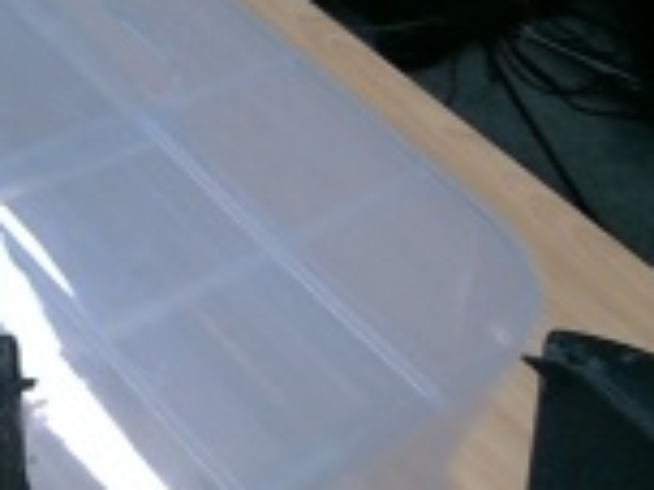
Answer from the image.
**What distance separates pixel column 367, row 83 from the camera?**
55.8 centimetres

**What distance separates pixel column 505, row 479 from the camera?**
38.0 centimetres

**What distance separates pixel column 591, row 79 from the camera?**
191.5 centimetres

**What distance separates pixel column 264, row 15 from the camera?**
58.1 centimetres

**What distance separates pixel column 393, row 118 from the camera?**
54.0 centimetres

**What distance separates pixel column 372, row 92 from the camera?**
55.2 centimetres

